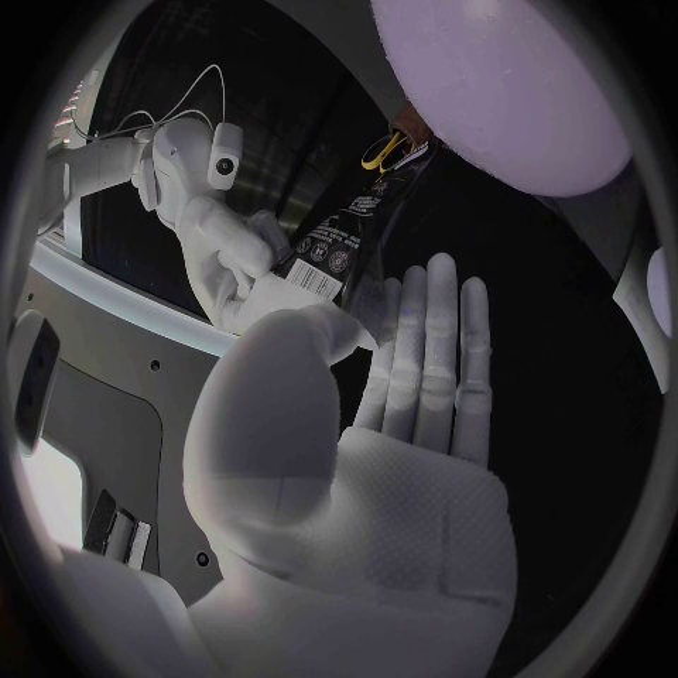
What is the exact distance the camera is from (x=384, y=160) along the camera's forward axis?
0.833ft

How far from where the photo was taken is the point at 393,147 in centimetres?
24.6

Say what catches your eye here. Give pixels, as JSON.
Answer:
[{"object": "yellow handle", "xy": [384, 151]}, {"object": "lavender balloon", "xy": [496, 85]}, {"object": "black packet", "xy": [334, 254]}]
